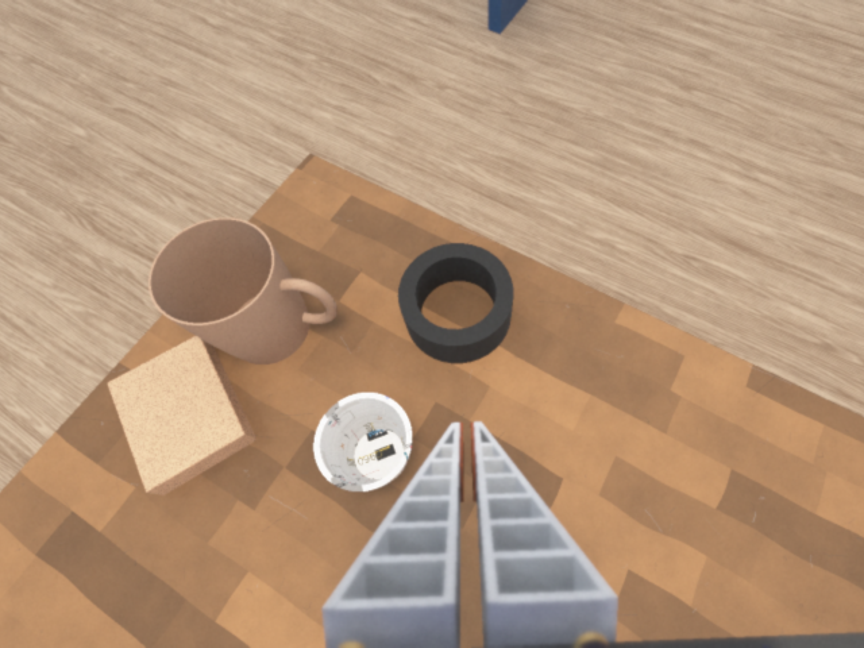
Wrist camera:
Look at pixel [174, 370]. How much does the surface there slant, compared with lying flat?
~0°
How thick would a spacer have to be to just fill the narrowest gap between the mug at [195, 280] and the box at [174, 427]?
~1.2 cm
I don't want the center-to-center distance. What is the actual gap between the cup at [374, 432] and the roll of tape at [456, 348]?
~6.7 cm
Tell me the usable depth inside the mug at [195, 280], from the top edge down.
~11.5 cm
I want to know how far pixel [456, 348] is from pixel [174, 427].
~25.8 cm
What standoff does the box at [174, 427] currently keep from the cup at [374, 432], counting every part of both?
~8.3 cm
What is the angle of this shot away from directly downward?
~25°
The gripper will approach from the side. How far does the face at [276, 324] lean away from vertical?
~4°
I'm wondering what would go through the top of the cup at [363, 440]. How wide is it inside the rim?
~6.8 cm
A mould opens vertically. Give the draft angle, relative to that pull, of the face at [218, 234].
~1°
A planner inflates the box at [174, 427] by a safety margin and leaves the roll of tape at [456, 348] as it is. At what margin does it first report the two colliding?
~17.0 cm
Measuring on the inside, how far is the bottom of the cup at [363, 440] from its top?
~6.5 cm
